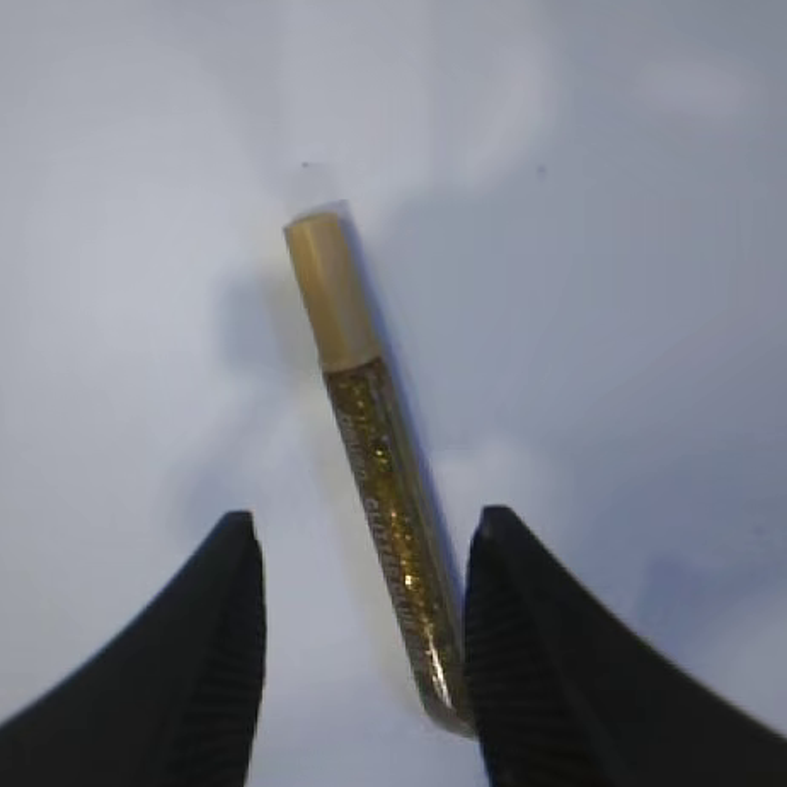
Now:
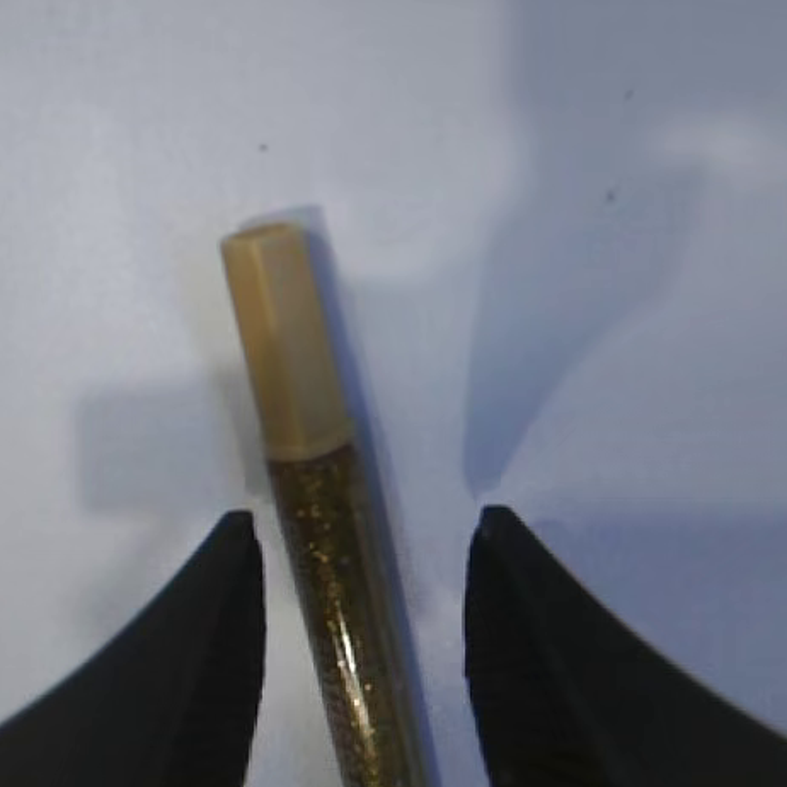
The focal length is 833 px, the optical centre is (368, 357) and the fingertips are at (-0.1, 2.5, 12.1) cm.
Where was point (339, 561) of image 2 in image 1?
[380, 439]
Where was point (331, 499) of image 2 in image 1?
[370, 396]
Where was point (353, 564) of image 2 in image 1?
[390, 442]
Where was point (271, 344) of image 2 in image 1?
[322, 295]
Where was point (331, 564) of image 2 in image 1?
[374, 441]
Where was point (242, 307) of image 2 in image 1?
[300, 270]
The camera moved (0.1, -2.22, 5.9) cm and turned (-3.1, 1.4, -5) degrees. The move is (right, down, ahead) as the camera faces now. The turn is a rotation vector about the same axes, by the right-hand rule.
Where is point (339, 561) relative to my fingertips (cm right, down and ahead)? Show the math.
In image 1: (380, 439)
Lens distortion: small
Corrected for the turn = (380, 439) rotated by (3.1, -1.4, 5) degrees = (354, 394)
Parallax in y = 394 - 561 = -167 px
Pixels from centre = 394 - 357 = 37 px
Depth = (focal length · move down - pixels from centre · move ahead) / parallax = (833 · (-2.22) - 37 · 5.9) / (-167) = (-1849.26 - 218.3) / (-167) = -2067.56 / (-167) = 12.4 cm
Right of the camera = (x - centre x) · depth / focal length = (339 - 368) · 12.4 / 833 = -0.4 cm
Down from the camera = (y - centre y) · depth / focal length = (561 - 357) · 12.4 / 833 = 3.0 cm
From the fingertips = (right, down, depth) - fingertips = (-0.4, 3.0, 12.4) - (-0.1, 2.5, 12.1) = (-0.3, 0.5, 0.3) cm
If I closed now, would that point be between the fingertips? yes
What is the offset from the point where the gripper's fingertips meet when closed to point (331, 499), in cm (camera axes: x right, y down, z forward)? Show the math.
In image 1: (370, 396)
Lens distortion: small
Corrected for the turn = (370, 396) rotated by (3.1, -1.4, 5) degrees = (348, 350)
Parallax in y = 350 - 499 = -149 px
Pixels from centre = 350 - 357 = -7 px
Depth = (focal length · move down - pixels from centre · move ahead) / parallax = (833 · (-2.22) - (-7) · 5.9) / (-149) = (-1849.26 - (-41.3)) / (-149) = -1807.96 / (-149) = 12.1 cm
Right of the camera = (x - centre x) · depth / focal length = (331 - 368) · 12.1 / 833 = -0.5 cm
Down from the camera = (y - centre y) · depth / focal length = (499 - 357) · 12.1 / 833 = 2.1 cm
From the fingertips = (right, down, depth) - fingertips = (-0.5, 2.1, 12.1) - (-0.1, 2.5, 12.1) = (-0.4, -0.4, 0.0) cm
If I closed now, would that point be between the fingertips? yes
